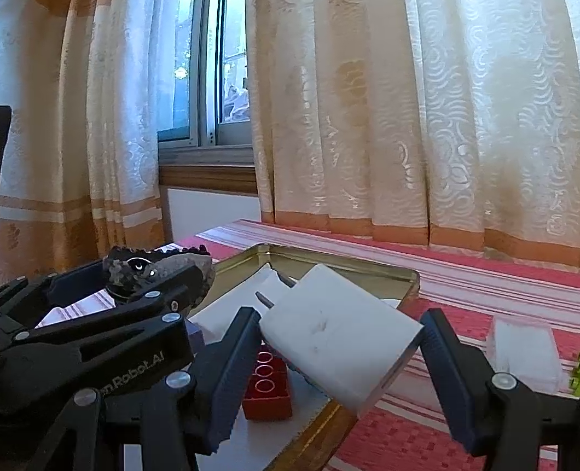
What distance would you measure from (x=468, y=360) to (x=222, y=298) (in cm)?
30.9

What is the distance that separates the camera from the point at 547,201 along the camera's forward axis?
0.36m

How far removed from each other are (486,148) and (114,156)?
0.89 meters

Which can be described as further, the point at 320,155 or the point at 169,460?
the point at 320,155

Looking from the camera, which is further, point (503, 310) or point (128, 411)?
point (503, 310)

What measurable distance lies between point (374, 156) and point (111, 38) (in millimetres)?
854

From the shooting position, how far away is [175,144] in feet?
3.20

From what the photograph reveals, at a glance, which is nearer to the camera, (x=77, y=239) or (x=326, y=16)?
(x=326, y=16)

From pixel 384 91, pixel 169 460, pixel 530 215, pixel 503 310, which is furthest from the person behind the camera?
pixel 384 91

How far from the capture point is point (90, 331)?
0.356ft

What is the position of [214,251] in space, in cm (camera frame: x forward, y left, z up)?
(53.6, 12.3, -2.7)

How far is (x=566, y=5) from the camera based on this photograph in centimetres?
24.8

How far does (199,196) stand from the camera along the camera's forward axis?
0.88m

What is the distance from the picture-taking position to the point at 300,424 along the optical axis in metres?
0.20

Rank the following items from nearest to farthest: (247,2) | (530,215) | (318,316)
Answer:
1. (318,316)
2. (530,215)
3. (247,2)

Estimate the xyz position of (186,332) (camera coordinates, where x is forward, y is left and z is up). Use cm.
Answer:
(11.7, 3.9, -3.5)

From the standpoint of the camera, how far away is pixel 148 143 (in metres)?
0.88

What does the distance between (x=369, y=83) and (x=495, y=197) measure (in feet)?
0.84

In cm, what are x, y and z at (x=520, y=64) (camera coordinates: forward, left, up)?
(33.0, -30.0, 23.2)

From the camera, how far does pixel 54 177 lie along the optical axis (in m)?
0.90

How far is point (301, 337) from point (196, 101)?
36.41 inches

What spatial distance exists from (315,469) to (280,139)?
538 mm

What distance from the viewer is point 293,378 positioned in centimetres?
24.0
